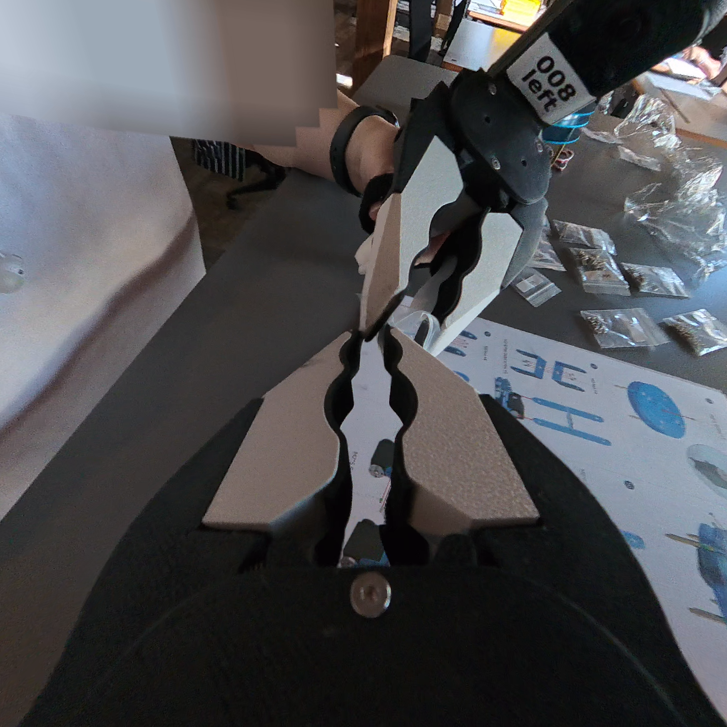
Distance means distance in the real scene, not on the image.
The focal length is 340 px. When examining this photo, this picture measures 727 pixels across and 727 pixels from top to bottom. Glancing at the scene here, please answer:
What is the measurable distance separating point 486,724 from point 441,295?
15.1cm

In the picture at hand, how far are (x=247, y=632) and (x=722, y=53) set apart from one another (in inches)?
201.25

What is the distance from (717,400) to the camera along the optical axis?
0.25m

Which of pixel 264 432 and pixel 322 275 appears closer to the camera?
pixel 264 432

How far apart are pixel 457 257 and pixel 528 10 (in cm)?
430.0

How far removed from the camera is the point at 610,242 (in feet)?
1.15

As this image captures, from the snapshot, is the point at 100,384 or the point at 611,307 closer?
the point at 100,384

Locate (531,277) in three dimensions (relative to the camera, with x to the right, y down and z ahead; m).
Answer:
(0.155, -0.080, 0.301)

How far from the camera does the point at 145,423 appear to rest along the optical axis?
7.47 inches

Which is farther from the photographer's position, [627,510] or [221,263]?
[221,263]

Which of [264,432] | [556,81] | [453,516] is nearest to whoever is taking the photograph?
[453,516]

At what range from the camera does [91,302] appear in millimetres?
212

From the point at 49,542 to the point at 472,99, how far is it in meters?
0.29

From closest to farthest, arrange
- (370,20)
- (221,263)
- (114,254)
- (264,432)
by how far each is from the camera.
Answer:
(264,432), (114,254), (221,263), (370,20)

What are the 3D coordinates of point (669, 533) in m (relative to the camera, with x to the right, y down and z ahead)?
(0.165, 0.091, 0.175)

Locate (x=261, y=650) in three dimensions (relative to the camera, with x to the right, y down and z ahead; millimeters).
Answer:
(-13, 38, 46)

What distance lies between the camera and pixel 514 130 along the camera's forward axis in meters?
0.17

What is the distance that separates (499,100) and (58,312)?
26.8 cm

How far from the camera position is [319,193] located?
33.2cm

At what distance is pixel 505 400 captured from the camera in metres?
0.22

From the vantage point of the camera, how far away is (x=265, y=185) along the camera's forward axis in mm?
1991

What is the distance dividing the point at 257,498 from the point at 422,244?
12.2 centimetres

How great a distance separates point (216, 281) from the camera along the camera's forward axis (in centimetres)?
25.3
